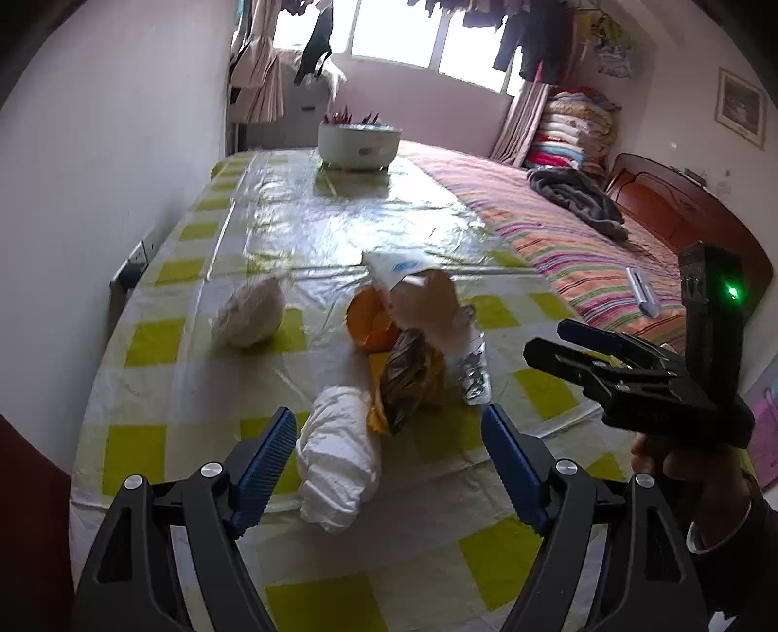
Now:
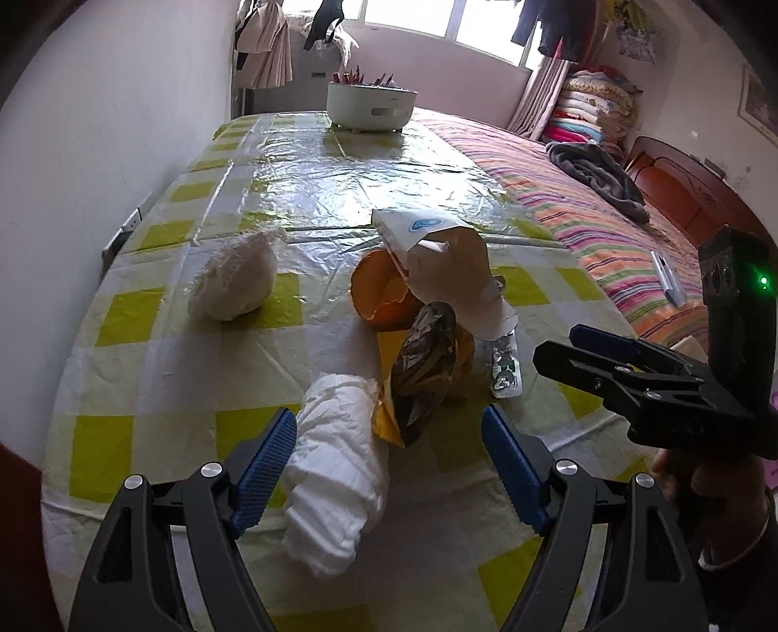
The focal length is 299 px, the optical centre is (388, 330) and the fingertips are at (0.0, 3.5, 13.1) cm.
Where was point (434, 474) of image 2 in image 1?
[417, 464]
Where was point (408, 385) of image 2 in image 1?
[393, 393]
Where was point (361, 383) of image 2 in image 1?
[357, 393]
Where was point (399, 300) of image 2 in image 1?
[385, 328]
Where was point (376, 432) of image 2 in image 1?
[370, 426]
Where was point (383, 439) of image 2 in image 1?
[376, 431]
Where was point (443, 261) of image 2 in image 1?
[418, 297]
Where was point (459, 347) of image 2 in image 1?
[432, 362]
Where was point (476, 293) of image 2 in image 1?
[447, 321]
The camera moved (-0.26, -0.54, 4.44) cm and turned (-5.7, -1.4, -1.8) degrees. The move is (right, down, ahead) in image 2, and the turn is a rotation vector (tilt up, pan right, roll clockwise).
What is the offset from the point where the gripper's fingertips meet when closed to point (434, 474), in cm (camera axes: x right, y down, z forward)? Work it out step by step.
In image 1: (417, 464)
Lens distortion: small
With the camera's turn undone = (417, 464) rotated by (5.7, 1.4, 1.8) degrees = (420, 431)
Parallax in y = 431 − 474 = -43 px
Pixels from centre = 431 − 330 = 101 px
Depth = (focal length × move down − pixels from centre × move ahead) / parallax = (299 × (-0.54) − 101 × 4.44) / (-43) = (-161.46 − 448.44) / (-43) = -609.9 / (-43) = 14.2 cm
Right of the camera ≈ 2.4 cm
Down from the camera ≈ 7.5 cm
From the fingertips = (right, down, depth) − fingertips = (2.4, 7.5, 14.2) − (0.0, 3.5, 13.1) = (2.4, 4.0, 1.1) cm
Between the fingers? no
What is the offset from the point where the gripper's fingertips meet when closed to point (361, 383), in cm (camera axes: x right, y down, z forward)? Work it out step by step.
In image 1: (357, 393)
Lens distortion: small
With the camera's turn undone = (357, 393) rotated by (5.7, 1.4, 1.8) degrees = (363, 362)
Parallax in y = 362 − 383 = -21 px
Pixels from centre = 362 − 330 = 32 px
Depth = (focal length × move down − pixels from centre × move ahead) / parallax = (299 × (-0.54) − 32 × 4.44) / (-21) = (-161.46 − 142.08) / (-21) = -303.54 / (-21) = 14.5 cm
Right of the camera = (x − centre x) × depth / focal length = (361 − 388) × 14.5 / 299 = -1.3 cm
Down from the camera = (y − centre y) × depth / focal length = (383 − 330) × 14.5 / 299 = 2.6 cm
From the fingertips = (right, down, depth) − fingertips = (-1.3, 2.6, 14.5) − (0.0, 3.5, 13.1) = (-1.3, -0.9, 1.4) cm
Between the fingers? no
